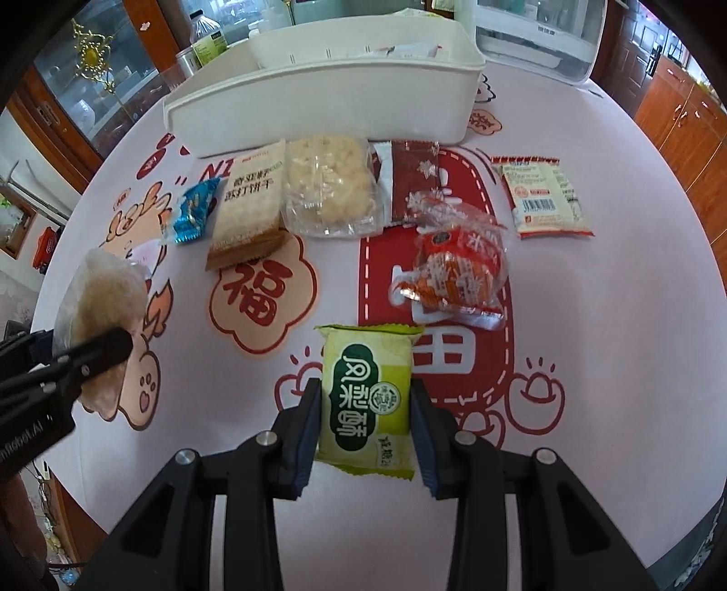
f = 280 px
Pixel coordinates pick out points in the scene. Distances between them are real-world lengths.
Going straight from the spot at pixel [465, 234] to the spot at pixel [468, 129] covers 17 cm.
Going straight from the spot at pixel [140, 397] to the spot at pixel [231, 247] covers 14 cm.
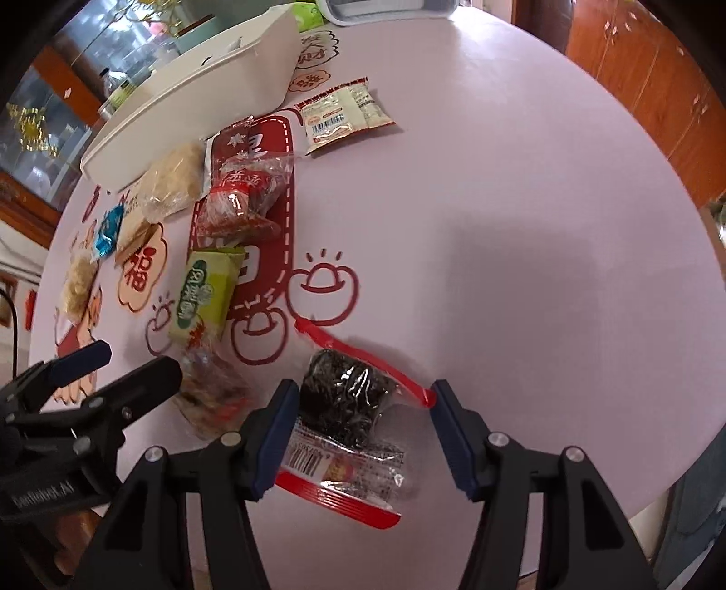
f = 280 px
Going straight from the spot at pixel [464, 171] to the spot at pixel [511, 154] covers 5 cm.
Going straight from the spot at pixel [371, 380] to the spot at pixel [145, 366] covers 10 cm.
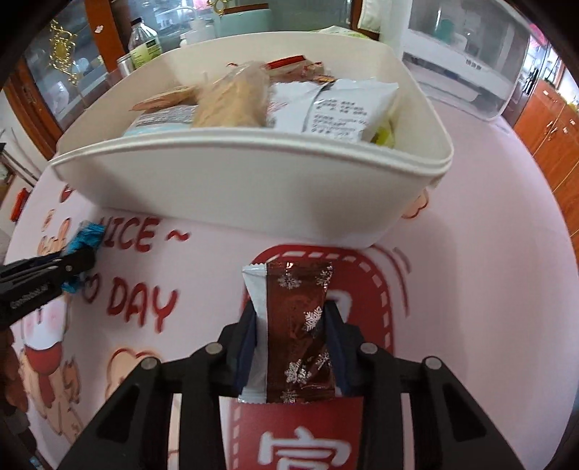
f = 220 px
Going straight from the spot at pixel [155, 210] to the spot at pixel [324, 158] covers 14 cm.
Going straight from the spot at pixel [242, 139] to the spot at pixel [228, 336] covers 8 cm.
